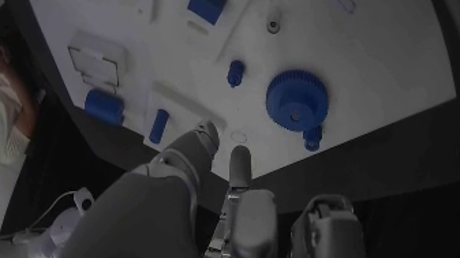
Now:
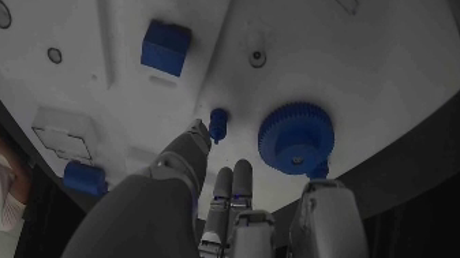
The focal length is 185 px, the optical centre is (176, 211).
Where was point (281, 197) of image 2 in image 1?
[281, 156]
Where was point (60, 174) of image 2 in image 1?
[80, 101]
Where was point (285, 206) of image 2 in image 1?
[285, 167]
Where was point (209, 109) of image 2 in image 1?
[230, 60]
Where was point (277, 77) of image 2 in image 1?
[287, 46]
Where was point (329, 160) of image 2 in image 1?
[323, 127]
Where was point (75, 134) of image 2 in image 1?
[109, 58]
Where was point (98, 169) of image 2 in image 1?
[119, 101]
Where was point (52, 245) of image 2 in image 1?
[52, 182]
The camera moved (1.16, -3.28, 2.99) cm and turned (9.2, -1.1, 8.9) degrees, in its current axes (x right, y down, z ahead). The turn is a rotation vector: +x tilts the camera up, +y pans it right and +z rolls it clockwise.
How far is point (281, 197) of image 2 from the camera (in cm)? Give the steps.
In image 1: (281, 156)
Lens distortion: too large to triangulate
Depth by eye ≈ 21.2 cm
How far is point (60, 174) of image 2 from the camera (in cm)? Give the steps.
In image 1: (80, 101)
Lens distortion: too large to triangulate
Depth by eye ≈ 31.5 cm
